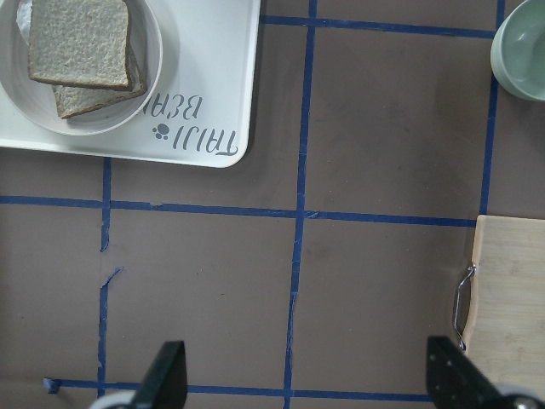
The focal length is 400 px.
the bread at (78,47) offset from fingertips along pointing direction ... 305 millimeters
claw alignment to the bread at (78,47) ... left 232 millimeters, then up 201 millimeters
